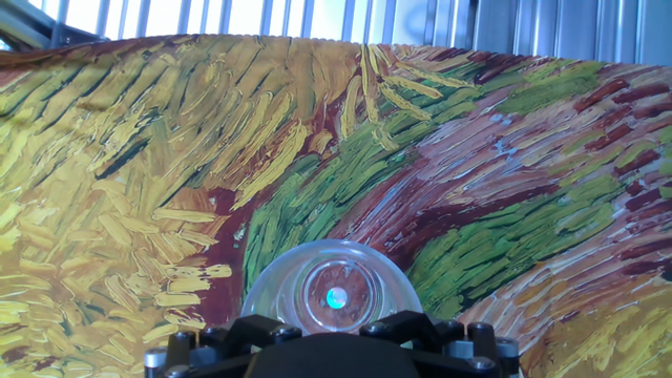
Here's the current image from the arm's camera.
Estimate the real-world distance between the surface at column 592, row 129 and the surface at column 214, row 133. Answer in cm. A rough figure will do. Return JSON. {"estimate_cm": 36}
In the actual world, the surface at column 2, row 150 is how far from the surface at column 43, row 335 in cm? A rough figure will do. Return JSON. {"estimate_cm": 18}
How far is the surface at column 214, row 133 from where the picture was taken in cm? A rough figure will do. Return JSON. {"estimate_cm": 45}
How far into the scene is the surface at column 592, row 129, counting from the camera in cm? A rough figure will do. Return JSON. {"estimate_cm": 45}
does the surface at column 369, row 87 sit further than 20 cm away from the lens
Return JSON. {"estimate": true}
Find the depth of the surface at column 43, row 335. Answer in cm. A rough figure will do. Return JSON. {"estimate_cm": 43}
